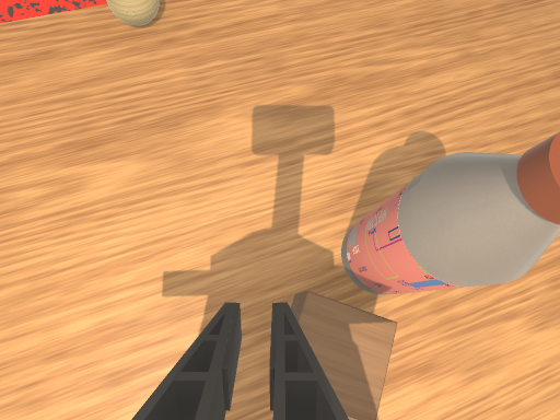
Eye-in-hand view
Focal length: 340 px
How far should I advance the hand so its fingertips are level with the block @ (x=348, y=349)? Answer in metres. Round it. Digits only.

0.05

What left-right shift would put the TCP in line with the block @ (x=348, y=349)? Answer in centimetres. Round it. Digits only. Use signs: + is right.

5

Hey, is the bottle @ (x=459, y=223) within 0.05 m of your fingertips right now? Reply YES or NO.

NO

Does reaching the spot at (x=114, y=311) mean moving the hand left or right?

left

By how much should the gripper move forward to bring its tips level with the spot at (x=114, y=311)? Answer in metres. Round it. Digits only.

0.09

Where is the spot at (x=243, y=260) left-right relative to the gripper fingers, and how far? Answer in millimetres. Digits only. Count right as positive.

-20

